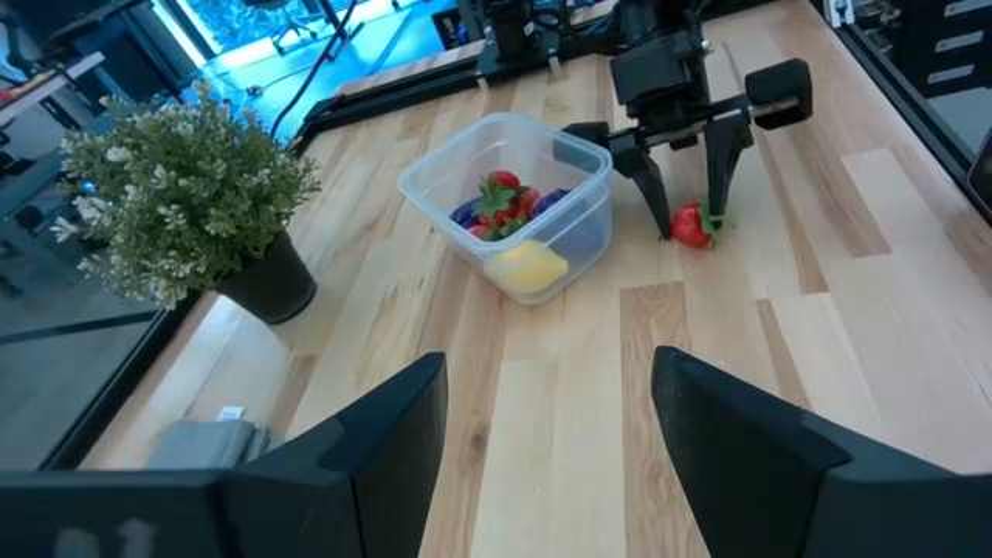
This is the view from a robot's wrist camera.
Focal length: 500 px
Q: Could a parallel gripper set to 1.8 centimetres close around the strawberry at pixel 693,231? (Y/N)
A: N
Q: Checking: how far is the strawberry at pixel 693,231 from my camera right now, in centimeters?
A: 37.4
